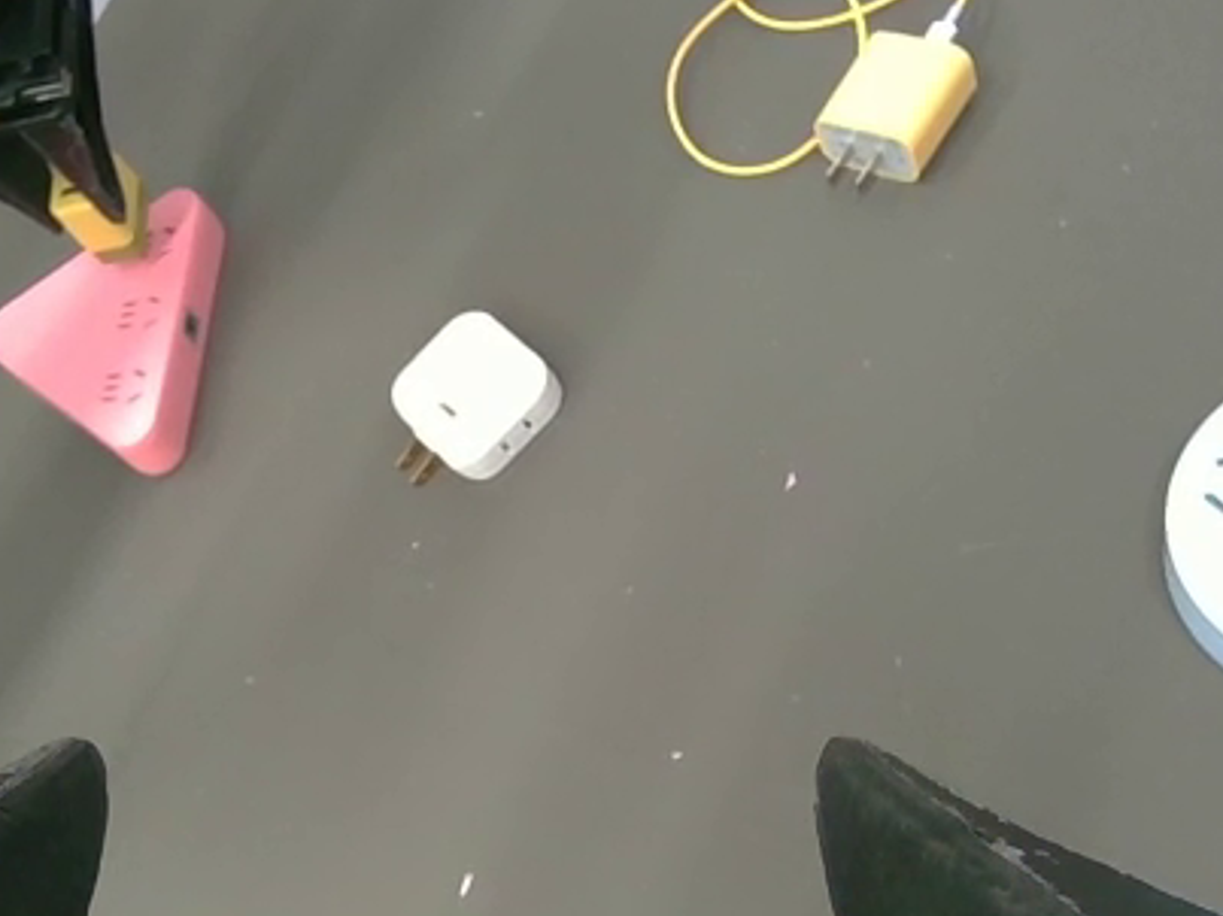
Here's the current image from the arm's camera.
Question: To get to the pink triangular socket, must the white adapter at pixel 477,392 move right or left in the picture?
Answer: left

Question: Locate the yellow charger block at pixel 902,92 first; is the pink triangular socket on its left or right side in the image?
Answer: left

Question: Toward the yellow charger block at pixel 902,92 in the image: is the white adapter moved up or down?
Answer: up

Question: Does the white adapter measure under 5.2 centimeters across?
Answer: nope

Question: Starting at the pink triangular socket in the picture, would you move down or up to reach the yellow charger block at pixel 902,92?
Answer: up

